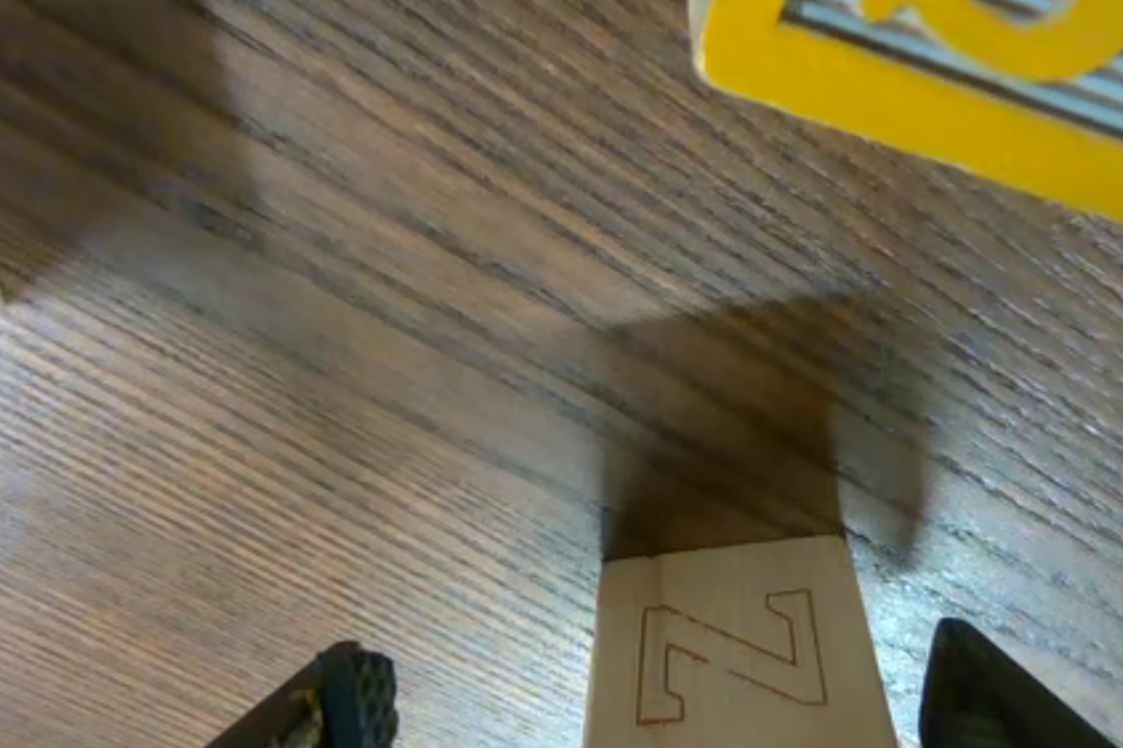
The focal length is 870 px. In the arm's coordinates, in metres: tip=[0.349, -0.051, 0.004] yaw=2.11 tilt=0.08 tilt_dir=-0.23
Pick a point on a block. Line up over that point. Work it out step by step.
Block: pixel (741, 738)
Where the gripper would land: (619, 689)
Offset right in the image ≈ 0.012 m
Offset up in the image ≈ 0.008 m, ignoring height (the point only appears below the landing spot because of the viewpoint)
Image right, in the arm's axes = (cos(yaw), sin(yaw)) = (cos(2.11), sin(2.11)) = (-0.513, 0.858)
Image up, in the arm's axes = (-sin(yaw), cos(yaw)) = (-0.858, -0.513)
Move = offset right · image right + offset up · image up = 0.012 · (-0.513, 0.858) + 0.008 · (-0.858, -0.513) = (-0.013, 0.006) m
New position = tip + move = (0.349, -0.051) + (-0.013, 0.006) = (0.336, -0.045) m
Length of the move = √((-0.013)² + 0.006²) = 0.014 m
Lined up already (within 0.02 m)? 0.014 < 0.02, so yes
